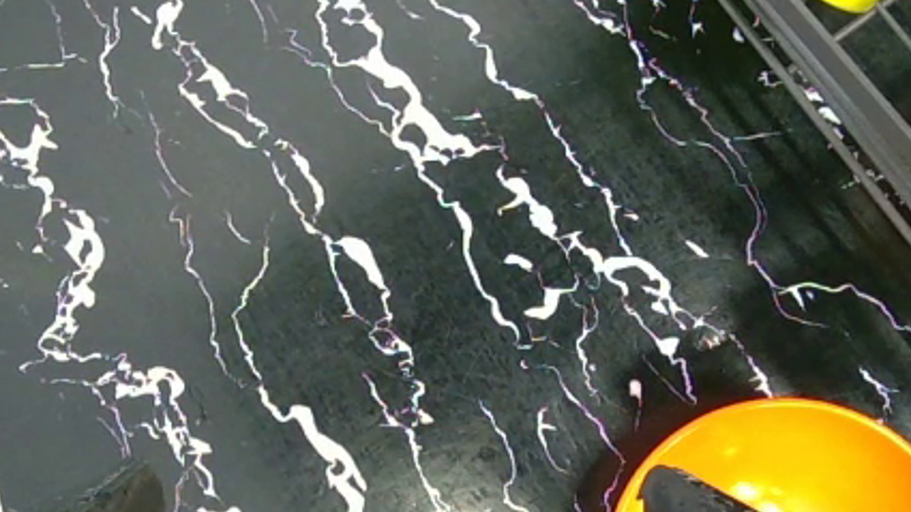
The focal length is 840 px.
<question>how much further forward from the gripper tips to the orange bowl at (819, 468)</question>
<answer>Approximately 8.4 centimeters</answer>
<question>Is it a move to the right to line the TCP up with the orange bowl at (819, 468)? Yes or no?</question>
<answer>Yes</answer>
